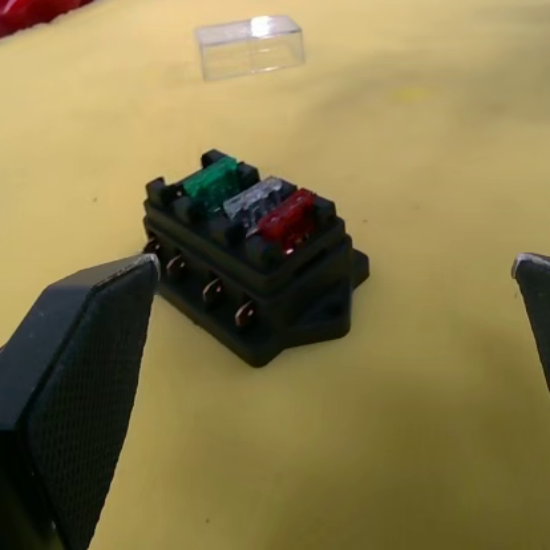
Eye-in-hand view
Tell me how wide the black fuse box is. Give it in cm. about 4.9 cm
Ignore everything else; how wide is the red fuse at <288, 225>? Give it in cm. about 1.2 cm
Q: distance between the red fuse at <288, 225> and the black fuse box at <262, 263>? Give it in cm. about 1.3 cm
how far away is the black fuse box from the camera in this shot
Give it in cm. about 14.1 cm
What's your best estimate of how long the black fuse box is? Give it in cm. about 7.2 cm
